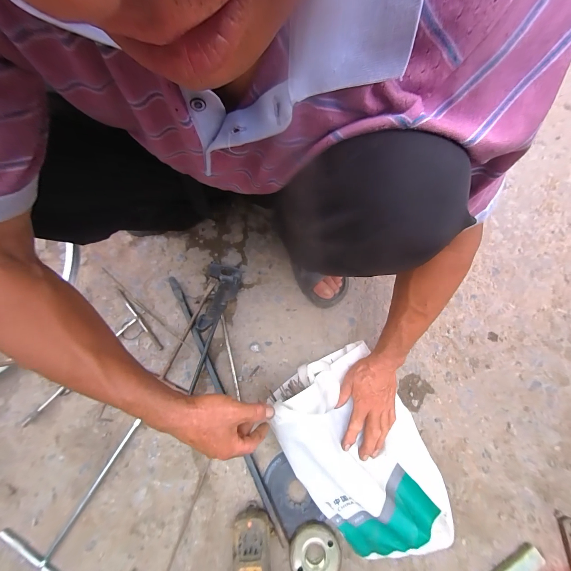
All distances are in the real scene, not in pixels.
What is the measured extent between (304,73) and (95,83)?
0.159m

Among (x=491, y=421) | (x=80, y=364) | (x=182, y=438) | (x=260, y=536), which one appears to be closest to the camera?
(x=80, y=364)

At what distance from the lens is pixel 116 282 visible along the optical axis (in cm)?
58.3

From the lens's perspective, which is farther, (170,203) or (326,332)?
(326,332)

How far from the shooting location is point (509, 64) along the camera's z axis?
0.517ft

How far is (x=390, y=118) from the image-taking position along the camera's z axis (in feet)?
0.563

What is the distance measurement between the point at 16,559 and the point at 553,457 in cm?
100.2

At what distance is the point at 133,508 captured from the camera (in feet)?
1.452

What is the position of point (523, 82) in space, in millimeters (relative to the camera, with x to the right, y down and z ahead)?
(162, -138, 167)

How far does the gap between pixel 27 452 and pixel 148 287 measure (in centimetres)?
37.2

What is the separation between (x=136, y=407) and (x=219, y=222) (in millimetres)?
482

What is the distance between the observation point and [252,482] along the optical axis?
45.9 cm

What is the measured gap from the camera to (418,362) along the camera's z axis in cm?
54.6

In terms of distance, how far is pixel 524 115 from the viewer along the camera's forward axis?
0.171 meters

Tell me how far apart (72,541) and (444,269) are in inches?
29.73

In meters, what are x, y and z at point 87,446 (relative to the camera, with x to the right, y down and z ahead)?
(-0.379, 0.309, 0.470)

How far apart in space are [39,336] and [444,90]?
15.30 inches

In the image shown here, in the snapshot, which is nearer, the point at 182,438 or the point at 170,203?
the point at 182,438

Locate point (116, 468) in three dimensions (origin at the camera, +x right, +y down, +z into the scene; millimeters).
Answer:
(-317, 345, 462)

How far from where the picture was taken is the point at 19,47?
149mm

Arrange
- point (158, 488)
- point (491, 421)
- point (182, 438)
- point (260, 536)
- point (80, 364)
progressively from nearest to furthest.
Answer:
point (80, 364) < point (182, 438) < point (260, 536) < point (158, 488) < point (491, 421)

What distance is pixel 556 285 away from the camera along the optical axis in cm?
62.4

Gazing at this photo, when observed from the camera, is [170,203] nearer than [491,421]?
Yes
